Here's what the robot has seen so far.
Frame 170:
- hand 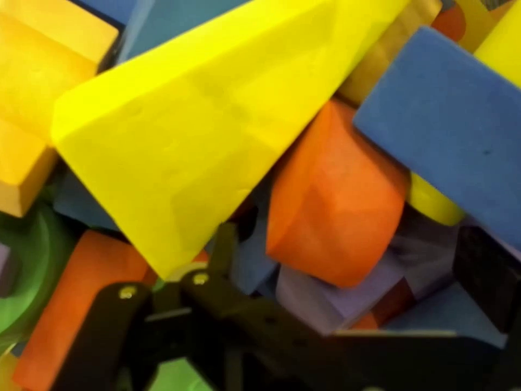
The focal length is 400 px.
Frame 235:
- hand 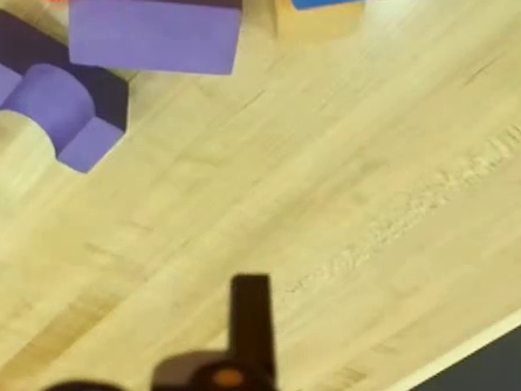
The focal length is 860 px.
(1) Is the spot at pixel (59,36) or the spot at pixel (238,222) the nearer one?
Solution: the spot at pixel (59,36)
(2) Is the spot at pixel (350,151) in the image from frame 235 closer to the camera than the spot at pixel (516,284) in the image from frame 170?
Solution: no
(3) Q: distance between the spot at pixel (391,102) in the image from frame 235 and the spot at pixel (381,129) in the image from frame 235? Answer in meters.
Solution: 0.019 m
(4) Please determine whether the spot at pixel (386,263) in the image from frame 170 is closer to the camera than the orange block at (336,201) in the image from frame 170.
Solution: no
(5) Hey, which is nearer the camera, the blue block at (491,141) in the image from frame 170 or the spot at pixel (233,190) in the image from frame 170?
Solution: the blue block at (491,141) in the image from frame 170
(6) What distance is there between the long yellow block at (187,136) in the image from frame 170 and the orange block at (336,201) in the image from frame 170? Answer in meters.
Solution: 0.053 m
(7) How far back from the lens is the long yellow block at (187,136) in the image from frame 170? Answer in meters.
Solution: 0.128 m
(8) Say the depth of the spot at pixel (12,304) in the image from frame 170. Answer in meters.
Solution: 0.174 m
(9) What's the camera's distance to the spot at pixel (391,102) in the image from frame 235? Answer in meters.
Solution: 0.469 m
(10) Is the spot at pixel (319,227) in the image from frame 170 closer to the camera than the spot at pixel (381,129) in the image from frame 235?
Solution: yes
